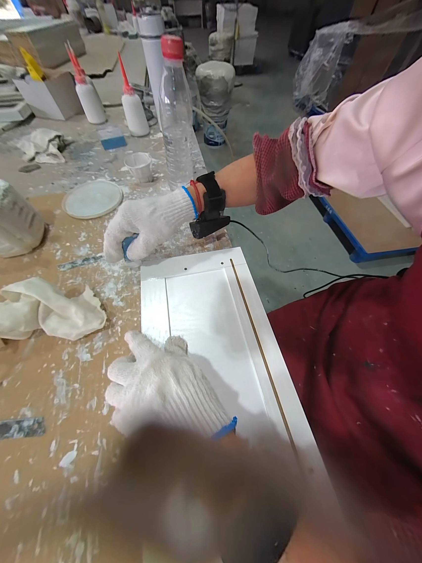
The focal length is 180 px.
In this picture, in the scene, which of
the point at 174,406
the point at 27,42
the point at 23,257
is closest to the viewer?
the point at 174,406

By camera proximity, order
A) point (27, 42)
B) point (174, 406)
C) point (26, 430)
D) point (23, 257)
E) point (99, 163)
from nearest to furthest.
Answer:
point (174, 406)
point (26, 430)
point (23, 257)
point (99, 163)
point (27, 42)

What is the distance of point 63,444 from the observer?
0.199 meters

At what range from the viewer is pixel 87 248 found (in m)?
0.340

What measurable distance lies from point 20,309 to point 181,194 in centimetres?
24.3

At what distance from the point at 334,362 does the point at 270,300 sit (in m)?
0.890

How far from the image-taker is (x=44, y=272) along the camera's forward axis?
0.315 metres

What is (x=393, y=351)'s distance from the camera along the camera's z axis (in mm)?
221

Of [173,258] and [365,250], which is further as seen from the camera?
[365,250]

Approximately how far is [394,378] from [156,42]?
2.714 ft

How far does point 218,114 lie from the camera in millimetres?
1885

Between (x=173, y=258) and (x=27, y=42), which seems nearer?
(x=173, y=258)

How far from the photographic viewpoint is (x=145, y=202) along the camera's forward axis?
0.239 m

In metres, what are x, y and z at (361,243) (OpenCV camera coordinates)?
(0.967, -0.242, 1.160)

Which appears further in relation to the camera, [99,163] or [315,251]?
[315,251]

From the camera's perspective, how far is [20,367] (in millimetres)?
239

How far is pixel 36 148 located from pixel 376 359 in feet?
2.997

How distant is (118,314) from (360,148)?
1.205 feet

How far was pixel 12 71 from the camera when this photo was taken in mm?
888

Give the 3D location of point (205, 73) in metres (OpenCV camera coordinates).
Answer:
(-0.054, -1.936, 1.686)

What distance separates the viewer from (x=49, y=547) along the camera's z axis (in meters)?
0.162

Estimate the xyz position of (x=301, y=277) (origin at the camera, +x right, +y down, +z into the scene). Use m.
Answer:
(0.621, -0.024, 1.233)

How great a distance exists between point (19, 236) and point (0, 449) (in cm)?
29.8
